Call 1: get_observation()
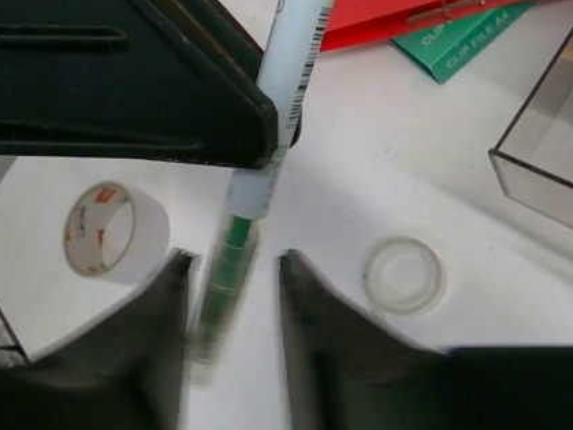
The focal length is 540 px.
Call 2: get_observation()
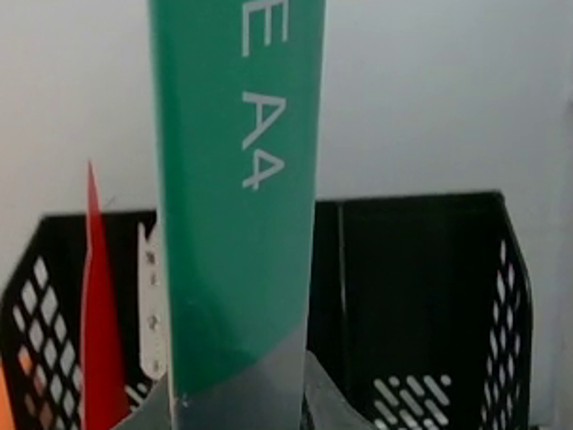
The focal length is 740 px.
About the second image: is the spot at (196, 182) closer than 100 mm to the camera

Yes

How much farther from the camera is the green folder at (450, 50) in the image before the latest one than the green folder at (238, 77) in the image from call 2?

310 mm

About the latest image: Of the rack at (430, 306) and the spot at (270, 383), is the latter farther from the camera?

No

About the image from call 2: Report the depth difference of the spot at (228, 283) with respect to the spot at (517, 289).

About -275 mm

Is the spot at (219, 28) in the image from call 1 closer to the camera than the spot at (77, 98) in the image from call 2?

Yes

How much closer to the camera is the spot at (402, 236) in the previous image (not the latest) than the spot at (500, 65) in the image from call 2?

112 mm

